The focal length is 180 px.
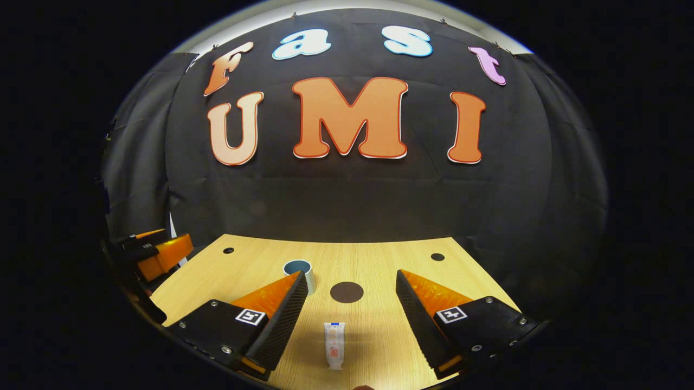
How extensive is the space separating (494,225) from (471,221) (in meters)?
0.13

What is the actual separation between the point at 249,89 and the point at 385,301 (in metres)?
0.86

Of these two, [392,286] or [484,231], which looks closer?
[392,286]

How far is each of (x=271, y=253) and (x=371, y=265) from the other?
14.85 inches

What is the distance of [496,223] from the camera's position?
22.48 inches

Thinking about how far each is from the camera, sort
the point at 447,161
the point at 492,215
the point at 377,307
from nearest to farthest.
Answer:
the point at 377,307, the point at 447,161, the point at 492,215

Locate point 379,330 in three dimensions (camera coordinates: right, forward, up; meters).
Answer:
(0.070, 0.276, -0.327)

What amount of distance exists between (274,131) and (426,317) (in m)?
0.60

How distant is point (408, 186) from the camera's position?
0.57 metres

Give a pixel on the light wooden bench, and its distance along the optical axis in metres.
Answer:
(379, 324), 0.294 metres

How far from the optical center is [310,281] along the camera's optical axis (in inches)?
15.09

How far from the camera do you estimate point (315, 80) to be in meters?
0.41

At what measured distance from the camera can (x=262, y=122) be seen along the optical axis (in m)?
0.47

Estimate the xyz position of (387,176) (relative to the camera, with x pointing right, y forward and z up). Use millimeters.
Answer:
(129, 555, 87)

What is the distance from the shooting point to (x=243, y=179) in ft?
1.85

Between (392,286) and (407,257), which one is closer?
(392,286)

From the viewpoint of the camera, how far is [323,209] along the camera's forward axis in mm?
616

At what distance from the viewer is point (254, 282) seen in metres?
0.42
